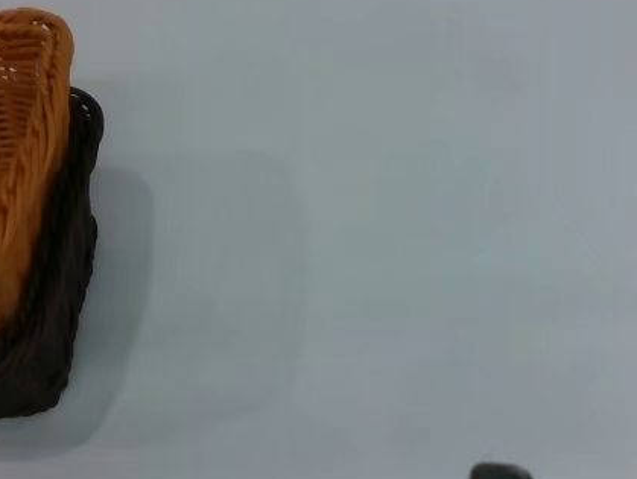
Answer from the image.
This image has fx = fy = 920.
Can you tell me whether the black basket located at (44, 329) or the point at (231, 23) is closer to the camera? The black basket located at (44, 329) is closer to the camera.
What distance is the point at (522, 304) from the camera at? (Unit: cm) Approximately 54.5 cm.
how far away is the point at (358, 321) from the camera in this shot
(Unit: cm) It's roughly 54.7 cm from the lens.
